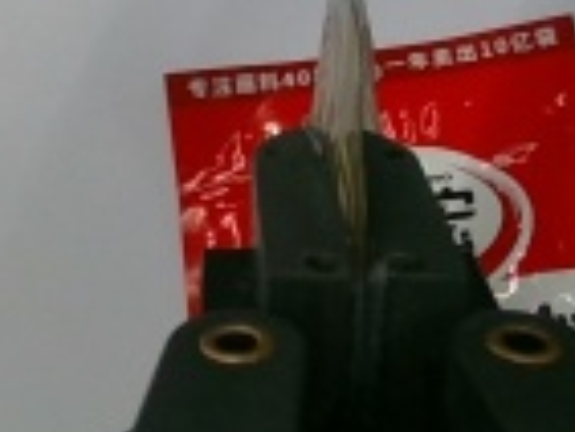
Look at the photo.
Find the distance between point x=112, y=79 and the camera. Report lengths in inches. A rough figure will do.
about 14 inches

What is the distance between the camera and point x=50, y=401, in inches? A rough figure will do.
about 12 inches

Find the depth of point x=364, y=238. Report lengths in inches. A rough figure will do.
about 4 inches

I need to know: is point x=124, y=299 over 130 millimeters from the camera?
yes

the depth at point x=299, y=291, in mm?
about 83 millimeters

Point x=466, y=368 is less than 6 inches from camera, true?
yes

